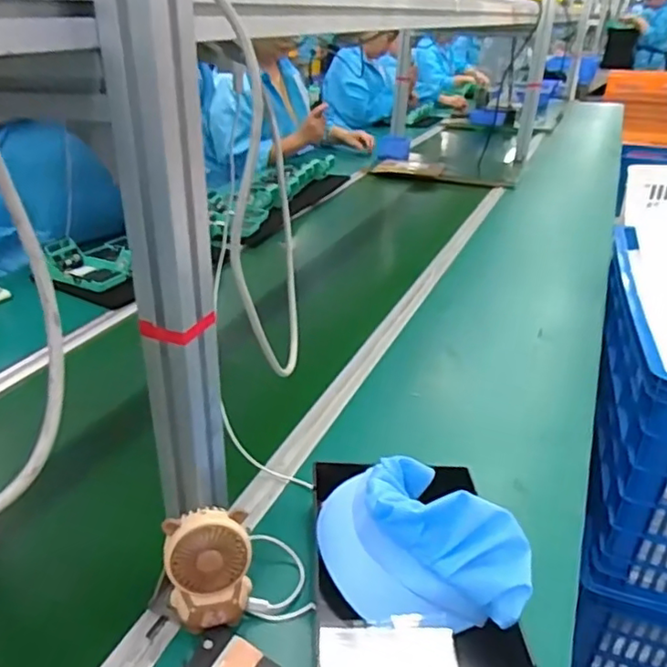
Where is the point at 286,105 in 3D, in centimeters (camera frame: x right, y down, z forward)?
(-20.6, -98.1, 261.1)

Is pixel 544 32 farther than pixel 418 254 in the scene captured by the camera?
No

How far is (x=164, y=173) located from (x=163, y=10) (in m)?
0.092

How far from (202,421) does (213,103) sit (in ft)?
6.441

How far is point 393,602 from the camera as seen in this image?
1.719 feet

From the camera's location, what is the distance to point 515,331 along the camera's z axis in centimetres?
112.3

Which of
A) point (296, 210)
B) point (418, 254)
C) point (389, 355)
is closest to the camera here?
point (389, 355)

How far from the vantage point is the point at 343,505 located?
0.589 m

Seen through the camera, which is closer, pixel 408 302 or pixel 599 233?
pixel 408 302

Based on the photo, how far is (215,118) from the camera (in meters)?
2.265

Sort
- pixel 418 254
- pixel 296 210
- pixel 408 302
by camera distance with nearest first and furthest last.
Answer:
pixel 408 302, pixel 296 210, pixel 418 254

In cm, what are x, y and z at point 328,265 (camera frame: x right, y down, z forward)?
(-2.1, -20.9, 188.0)

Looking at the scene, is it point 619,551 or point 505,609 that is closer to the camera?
point 505,609

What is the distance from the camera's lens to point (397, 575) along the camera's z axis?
1.752 ft

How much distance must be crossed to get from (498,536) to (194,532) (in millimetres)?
259

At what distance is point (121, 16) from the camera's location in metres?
0.351

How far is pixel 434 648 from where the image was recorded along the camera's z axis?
19.46 inches

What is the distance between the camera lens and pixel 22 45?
312mm

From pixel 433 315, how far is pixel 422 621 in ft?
2.320

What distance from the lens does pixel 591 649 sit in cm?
111.5

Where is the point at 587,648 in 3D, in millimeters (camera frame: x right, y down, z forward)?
(464, 581, 1120)

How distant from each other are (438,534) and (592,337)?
0.701 meters

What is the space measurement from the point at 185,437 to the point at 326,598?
201 mm
